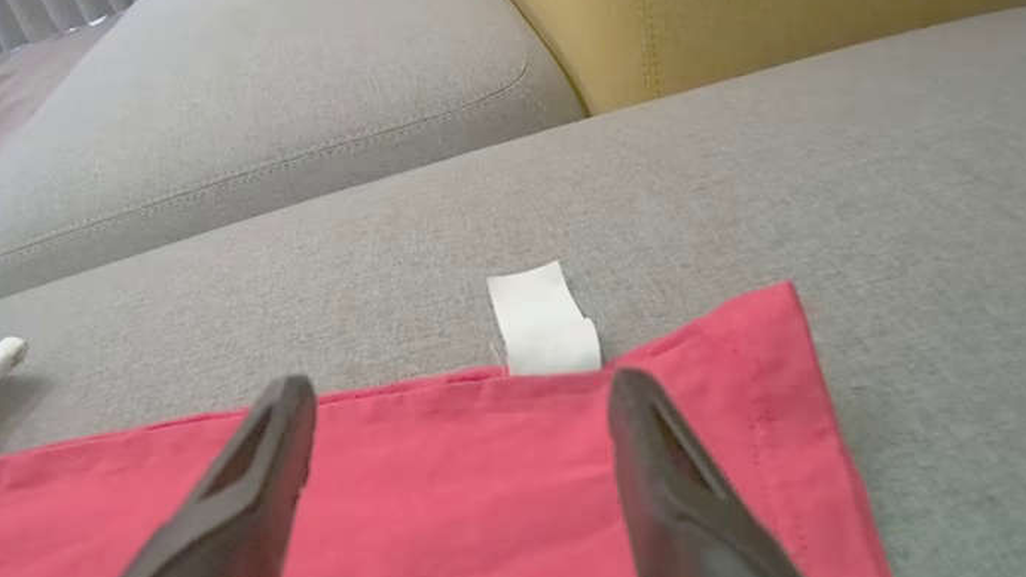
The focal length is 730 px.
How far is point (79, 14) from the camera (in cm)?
340.1
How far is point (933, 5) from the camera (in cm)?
45.4
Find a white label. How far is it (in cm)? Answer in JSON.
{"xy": [546, 323], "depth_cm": 22.4}
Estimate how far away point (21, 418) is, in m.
0.271
